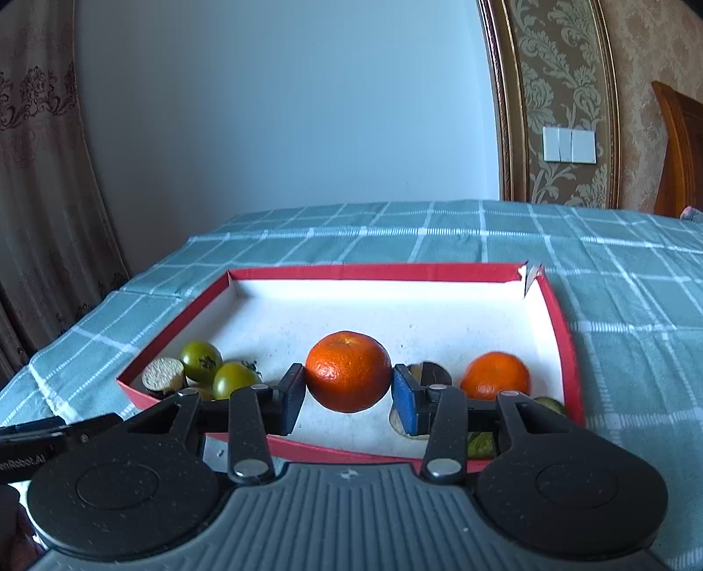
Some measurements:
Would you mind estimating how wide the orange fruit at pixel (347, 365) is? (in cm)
3.2
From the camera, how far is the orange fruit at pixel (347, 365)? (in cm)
11.8
